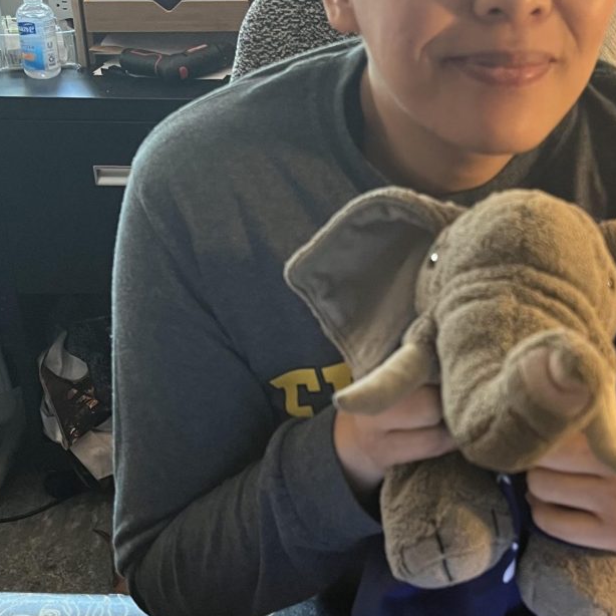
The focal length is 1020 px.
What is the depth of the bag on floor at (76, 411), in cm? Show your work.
Edge pixels: (95, 319), (100, 484)
Actual size ≈ 27.1 cm
Size in the image = √((100 − 95)² + (484 − 319)²) = 165 px
Distance = focal length × actual size ÷ size in the image = 1020 × 27.1 ÷ 165 = 167.5 cm
